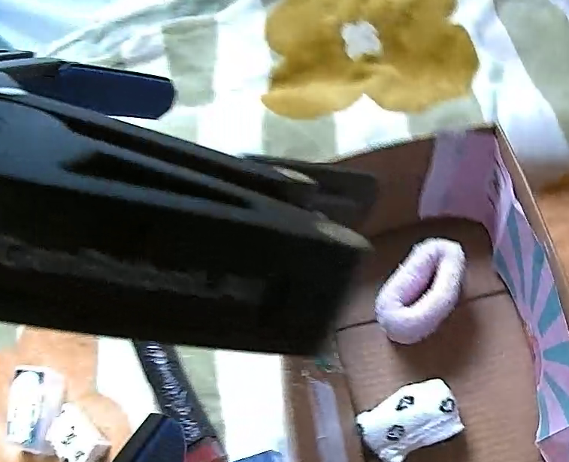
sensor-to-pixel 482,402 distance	29.4 centimetres
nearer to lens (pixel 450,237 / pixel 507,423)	pixel 507,423
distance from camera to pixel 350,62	48.0 centimetres
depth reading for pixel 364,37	48.3 centimetres
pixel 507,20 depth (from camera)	42.8 centimetres
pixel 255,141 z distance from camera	44.6 centimetres
